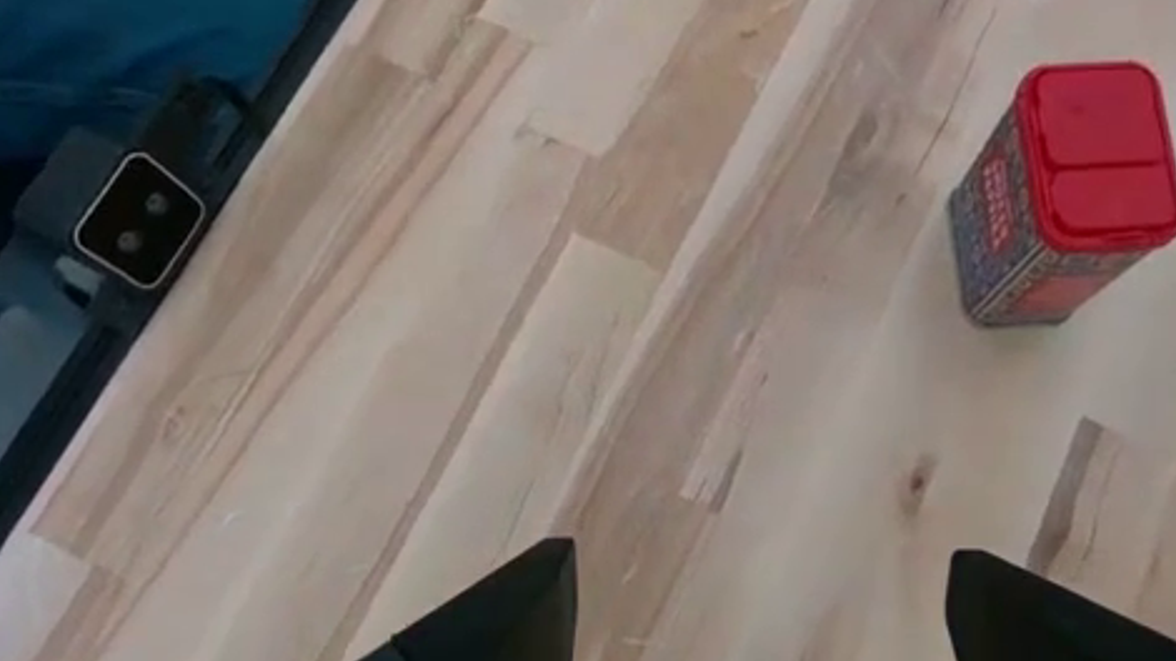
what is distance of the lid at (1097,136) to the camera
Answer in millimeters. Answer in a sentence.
The lid at (1097,136) sits 262 mm from the camera.
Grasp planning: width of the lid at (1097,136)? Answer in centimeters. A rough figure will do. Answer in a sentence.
The width of the lid at (1097,136) is 5 cm.
